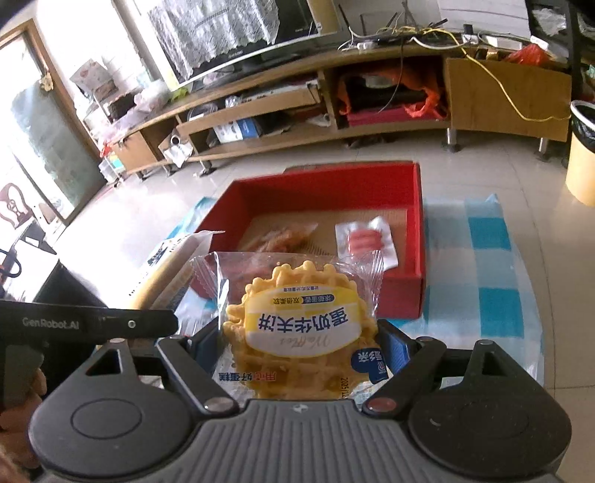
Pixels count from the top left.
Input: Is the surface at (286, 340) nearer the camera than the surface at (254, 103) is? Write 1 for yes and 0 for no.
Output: 1
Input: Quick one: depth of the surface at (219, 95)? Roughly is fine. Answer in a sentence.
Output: The distance from the camera to the surface at (219, 95) comes out to 0.86 m.
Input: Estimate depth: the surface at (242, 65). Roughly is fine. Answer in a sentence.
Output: The camera is separated from the surface at (242, 65) by 1.04 m.
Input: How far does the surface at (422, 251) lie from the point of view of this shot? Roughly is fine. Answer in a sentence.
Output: Measured from the camera, the surface at (422, 251) is 0.22 m away.
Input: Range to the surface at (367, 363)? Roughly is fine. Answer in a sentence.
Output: The surface at (367, 363) lies at roughly 0.11 m from the camera.
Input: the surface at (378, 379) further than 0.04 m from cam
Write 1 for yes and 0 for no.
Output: 1
